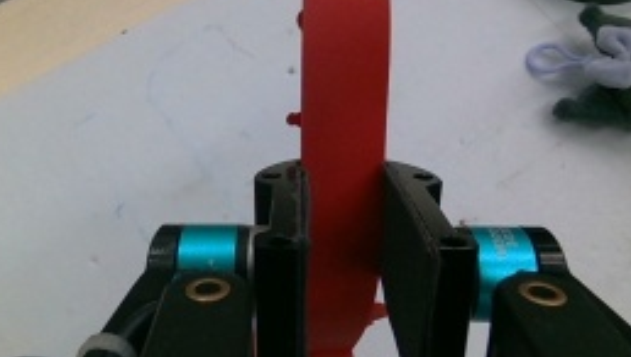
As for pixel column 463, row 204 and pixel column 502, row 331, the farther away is pixel column 463, row 204.
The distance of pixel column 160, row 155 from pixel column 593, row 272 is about 28.8 centimetres.
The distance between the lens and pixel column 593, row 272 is 34.5 centimetres.
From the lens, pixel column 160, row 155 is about 34.2 centimetres away.
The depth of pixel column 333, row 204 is 11.7 centimetres.
